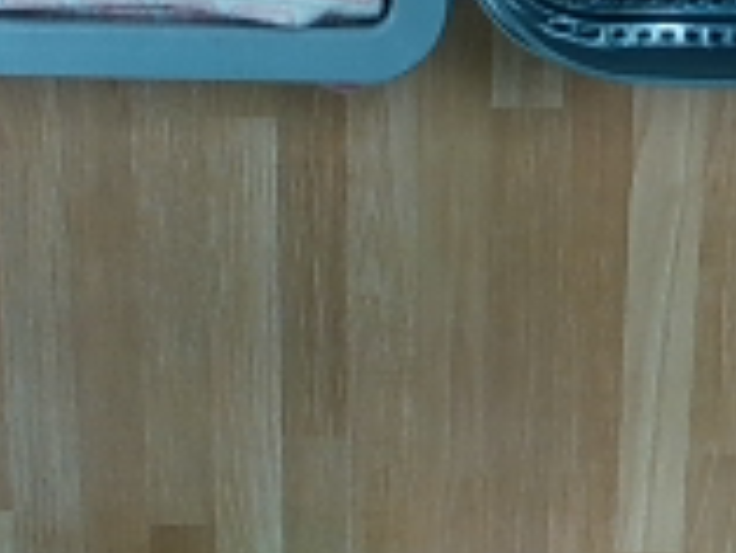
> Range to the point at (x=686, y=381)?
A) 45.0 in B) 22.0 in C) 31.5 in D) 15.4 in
B)
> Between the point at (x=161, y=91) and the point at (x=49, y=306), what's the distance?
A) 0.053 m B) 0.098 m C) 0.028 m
B)
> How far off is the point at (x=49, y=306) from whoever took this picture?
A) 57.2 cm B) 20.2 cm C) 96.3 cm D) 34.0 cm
A)
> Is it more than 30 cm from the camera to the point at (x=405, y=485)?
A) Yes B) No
A)
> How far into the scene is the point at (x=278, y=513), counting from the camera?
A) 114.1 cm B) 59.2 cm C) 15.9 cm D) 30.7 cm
B)
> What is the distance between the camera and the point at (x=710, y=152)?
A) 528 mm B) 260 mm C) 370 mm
A)
